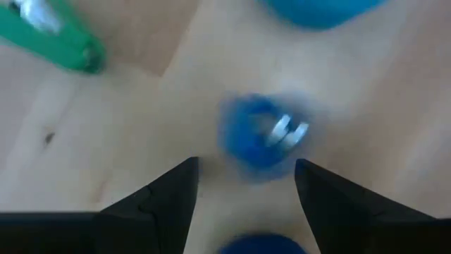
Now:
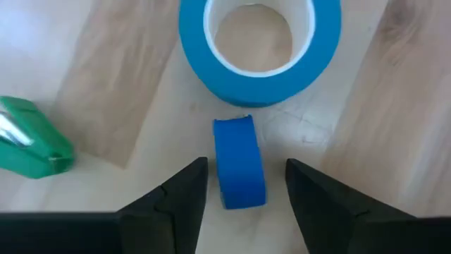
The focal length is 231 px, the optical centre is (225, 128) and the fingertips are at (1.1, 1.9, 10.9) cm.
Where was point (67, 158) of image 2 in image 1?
[100, 54]
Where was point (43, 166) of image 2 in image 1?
[76, 55]
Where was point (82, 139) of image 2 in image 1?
[114, 42]
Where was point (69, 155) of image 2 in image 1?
[102, 52]
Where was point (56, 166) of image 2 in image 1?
[89, 60]
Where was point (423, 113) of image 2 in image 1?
out of view
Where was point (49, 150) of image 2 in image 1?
[83, 37]
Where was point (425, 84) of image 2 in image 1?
out of view
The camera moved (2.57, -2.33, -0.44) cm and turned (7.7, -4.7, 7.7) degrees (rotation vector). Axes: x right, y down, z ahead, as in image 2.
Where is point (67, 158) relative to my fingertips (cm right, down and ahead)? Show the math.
Match in image 1: (100, 54)
Lens distortion: small
Without the rotation = (100, 54) rotated by (-7.7, 4.7, -7.7) degrees = (120, 104)
Parallax in y = 104 - 158 = -54 px
Pixels from centre = 104 - 128 = -24 px
Depth = (focal length * move down - pixels from centre * move ahead) / parallax = (231 * (-2.33) - (-24) * (-0.44)) / (-54) = (-538.23 - 10.56) / (-54) = -548.79 / (-54) = 10.2 cm
Right of the camera = (x - centre x) * depth / focal length = (67 - 225) * 10.2 / 231 = -7.0 cm
Down from the camera = (y - centre y) * depth / focal length = (158 - 128) * 10.2 / 231 = 1.3 cm
Offset = (right, down, depth) - fingertips = (-7.0, 1.3, 10.2) - (1.1, 1.9, 10.9) = (-8.1, -0.6, -0.7) cm
Between the fingers? no
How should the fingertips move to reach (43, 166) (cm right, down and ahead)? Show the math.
Match in image 1: (76, 55)
Lens distortion: small
Without the rotation = (76, 55) rotated by (-7.7, 4.7, -7.7) degrees = (99, 108)
Parallax in y = 108 - 166 = -58 px
Pixels from centre = 108 - 128 = -20 px
Depth = (focal length * move down - pixels from centre * move ahead) / parallax = (231 * (-2.33) - (-20) * (-0.44)) / (-58) = (-538.23 - 8.8) / (-58) = -547.03 / (-58) = 9.4 cm
Right of the camera = (x - centre x) * depth / focal length = (43 - 225) * 9.4 / 231 = -7.4 cm
Down from the camera = (y - centre y) * depth / focal length = (166 - 128) * 9.4 / 231 = 1.5 cm
Offset = (right, down, depth) - fingertips = (-7.4, 1.5, 9.4) - (1.1, 1.9, 10.9) = (-8.5, -0.4, -1.5) cm
Between the fingers? no
